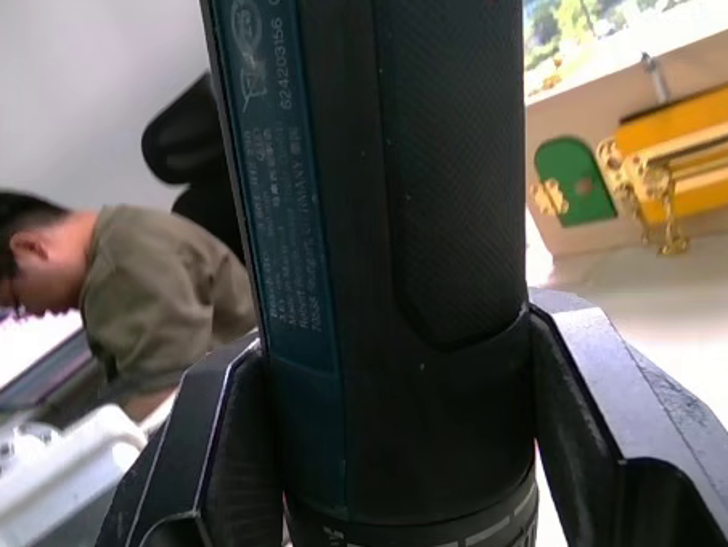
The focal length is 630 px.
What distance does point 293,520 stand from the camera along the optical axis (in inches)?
3.42

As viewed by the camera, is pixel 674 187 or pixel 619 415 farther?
pixel 674 187

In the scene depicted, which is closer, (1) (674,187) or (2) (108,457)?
(2) (108,457)

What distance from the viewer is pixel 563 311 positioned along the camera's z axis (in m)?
0.081

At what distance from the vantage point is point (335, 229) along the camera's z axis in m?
0.067

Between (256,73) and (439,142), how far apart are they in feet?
0.067

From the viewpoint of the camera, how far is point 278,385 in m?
0.080

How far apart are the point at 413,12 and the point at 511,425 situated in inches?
1.98

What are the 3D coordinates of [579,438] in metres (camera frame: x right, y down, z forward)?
(0.023, 0.018, 0.067)

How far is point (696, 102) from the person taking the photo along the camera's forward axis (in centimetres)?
37.4

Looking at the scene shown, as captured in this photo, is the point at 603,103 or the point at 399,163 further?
the point at 603,103

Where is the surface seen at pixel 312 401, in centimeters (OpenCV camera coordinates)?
(-0.6, 1.6, 7.6)

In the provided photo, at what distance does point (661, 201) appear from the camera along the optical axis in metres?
0.413

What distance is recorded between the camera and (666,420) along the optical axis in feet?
0.206

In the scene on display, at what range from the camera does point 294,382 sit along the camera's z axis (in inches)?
3.03

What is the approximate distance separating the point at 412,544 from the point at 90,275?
973 millimetres

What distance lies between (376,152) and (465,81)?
0.012m
